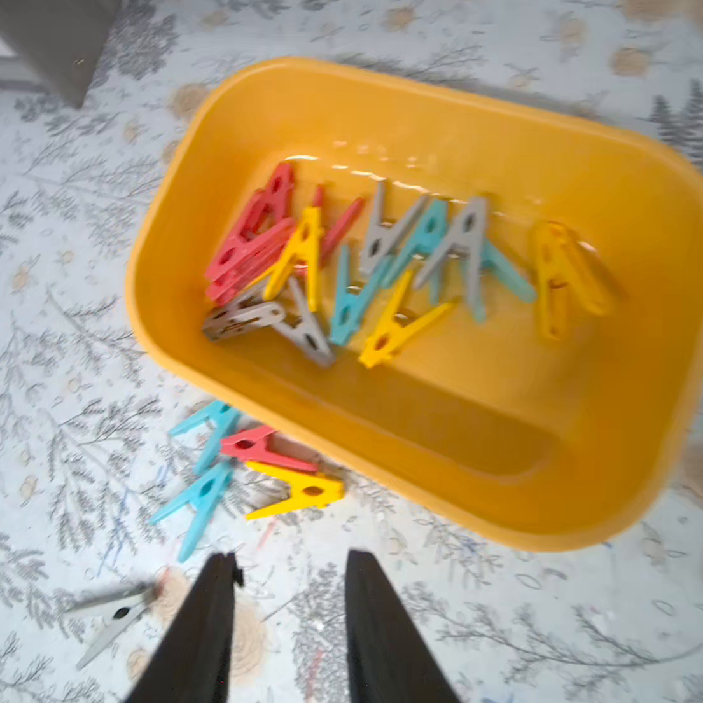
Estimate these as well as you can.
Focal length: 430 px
I'm curious how wide the centre-frame yellow-orange plastic tub @ (x=518, y=431) is. (in mm) 165 mm.
how long is the centre-frame yellow-orange plastic tub @ (x=518, y=431)
(in mm) 246 mm.
